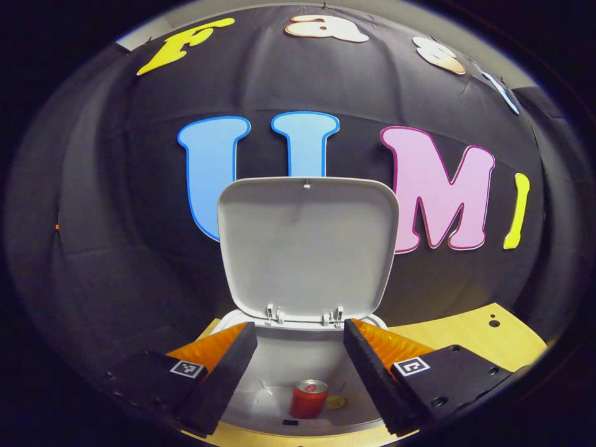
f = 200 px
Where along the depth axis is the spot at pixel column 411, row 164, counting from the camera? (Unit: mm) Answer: 349
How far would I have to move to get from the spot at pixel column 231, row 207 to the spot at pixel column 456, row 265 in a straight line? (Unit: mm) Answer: 574
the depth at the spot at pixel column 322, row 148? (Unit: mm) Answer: 354
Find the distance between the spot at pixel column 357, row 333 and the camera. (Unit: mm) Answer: 108
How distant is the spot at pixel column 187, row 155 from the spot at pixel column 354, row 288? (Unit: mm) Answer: 419
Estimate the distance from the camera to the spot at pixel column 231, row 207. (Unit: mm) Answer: 200
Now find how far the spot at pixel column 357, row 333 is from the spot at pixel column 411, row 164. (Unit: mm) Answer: 383
